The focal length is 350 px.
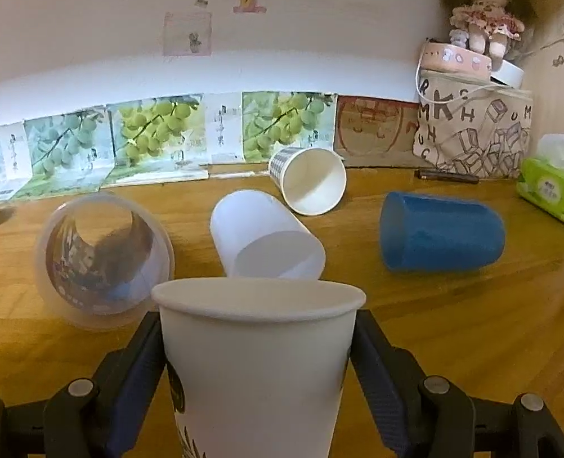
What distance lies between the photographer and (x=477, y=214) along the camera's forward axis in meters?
0.26

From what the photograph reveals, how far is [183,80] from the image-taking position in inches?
18.92

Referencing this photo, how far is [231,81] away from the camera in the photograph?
0.50 meters

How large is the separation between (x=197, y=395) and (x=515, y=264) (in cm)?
33.0

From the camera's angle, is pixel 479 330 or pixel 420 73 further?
pixel 420 73

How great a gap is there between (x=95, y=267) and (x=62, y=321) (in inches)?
2.43

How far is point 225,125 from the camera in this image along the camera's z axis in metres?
0.53

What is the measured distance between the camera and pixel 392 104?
573 millimetres

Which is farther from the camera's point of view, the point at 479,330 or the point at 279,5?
the point at 279,5

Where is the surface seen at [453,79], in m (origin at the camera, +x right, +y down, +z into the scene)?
(0.271, -0.231, 0.458)

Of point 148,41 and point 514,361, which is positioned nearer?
point 514,361

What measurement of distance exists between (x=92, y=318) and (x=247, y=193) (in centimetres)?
15.4

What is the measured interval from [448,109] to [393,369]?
0.52m

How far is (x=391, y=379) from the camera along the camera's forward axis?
3.10 inches

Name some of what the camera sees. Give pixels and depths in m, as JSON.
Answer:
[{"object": "white paper cup", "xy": [254, 398], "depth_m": 0.083}]

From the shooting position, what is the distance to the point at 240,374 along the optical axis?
0.08 meters

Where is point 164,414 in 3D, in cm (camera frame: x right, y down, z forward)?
(-6.0, 9.7, 15.5)

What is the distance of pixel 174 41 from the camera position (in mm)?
450
